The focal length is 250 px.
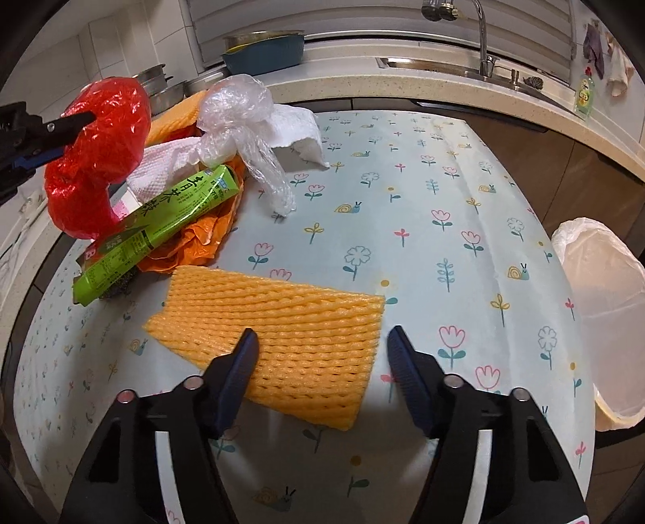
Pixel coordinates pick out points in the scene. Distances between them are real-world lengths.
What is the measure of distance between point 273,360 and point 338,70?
1.715 feet

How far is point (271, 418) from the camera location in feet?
0.345

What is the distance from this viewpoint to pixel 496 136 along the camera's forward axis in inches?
13.67

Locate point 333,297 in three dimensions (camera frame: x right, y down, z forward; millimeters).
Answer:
(4, 13, 121)

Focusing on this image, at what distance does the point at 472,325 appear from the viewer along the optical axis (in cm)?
11.8

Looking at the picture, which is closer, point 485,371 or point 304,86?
point 485,371

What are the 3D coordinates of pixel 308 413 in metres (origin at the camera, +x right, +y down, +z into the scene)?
(-0.007, 0.063, 0.097)

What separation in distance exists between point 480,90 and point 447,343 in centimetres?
43.4

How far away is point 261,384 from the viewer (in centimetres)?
10.4

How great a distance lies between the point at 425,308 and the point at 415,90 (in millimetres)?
385

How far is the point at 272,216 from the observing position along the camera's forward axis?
200 millimetres

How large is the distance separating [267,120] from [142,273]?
0.647 feet

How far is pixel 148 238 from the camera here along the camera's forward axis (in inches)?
5.97

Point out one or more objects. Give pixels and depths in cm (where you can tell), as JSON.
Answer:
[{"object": "long carton", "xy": [161, 226], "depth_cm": 15.7}, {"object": "ribbed foam mesh sheet", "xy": [290, 335]}, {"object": "pale blue table cloth", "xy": [423, 169], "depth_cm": 21.8}]

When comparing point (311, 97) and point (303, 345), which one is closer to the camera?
point (303, 345)

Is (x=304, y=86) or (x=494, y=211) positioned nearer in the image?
(x=494, y=211)

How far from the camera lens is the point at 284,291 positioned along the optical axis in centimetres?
12.7

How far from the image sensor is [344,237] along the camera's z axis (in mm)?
173
